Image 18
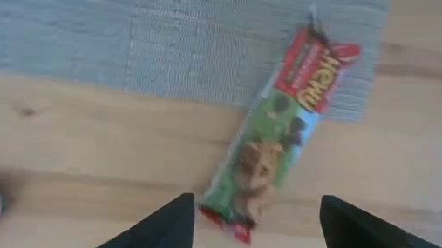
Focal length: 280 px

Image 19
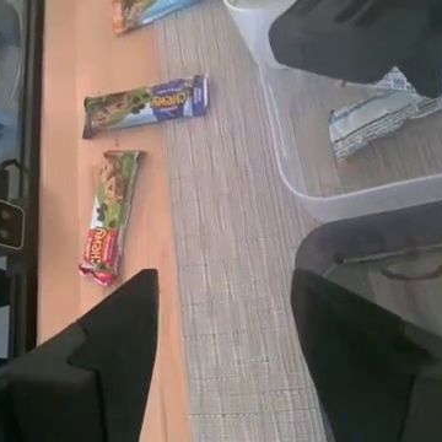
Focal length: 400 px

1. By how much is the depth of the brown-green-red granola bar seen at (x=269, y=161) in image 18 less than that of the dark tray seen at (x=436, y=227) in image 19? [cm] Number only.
8.4
